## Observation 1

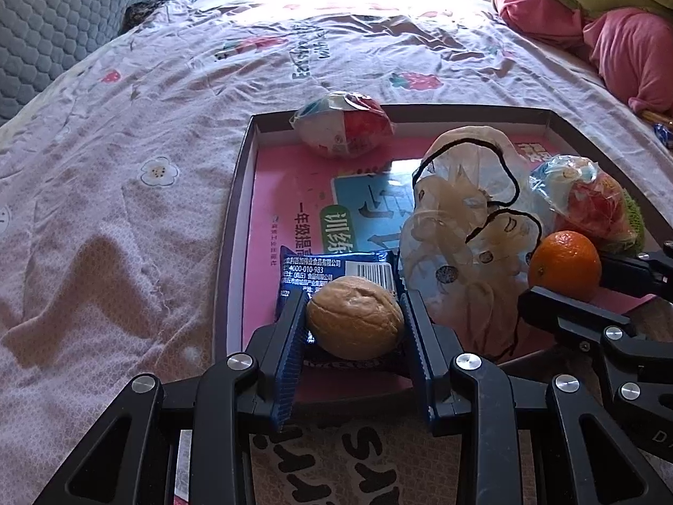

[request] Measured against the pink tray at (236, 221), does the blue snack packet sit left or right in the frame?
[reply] right
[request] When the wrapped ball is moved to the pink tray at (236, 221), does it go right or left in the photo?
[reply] left
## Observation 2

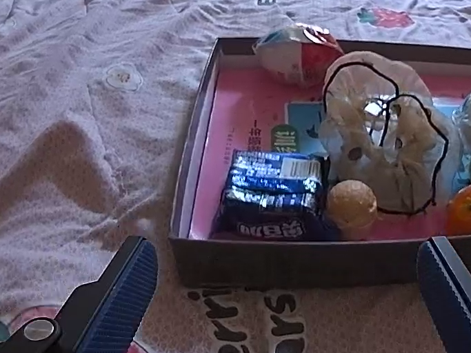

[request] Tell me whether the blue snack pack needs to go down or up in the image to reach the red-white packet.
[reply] up
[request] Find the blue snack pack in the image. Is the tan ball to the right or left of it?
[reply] right
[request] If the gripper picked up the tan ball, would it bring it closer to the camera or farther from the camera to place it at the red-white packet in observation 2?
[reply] farther
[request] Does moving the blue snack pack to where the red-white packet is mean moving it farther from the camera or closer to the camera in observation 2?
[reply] farther
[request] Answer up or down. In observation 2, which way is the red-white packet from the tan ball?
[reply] up
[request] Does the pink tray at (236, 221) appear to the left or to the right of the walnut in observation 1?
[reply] left
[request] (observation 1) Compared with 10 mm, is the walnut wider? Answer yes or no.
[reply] Yes.
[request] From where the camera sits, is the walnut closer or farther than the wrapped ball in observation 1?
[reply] closer
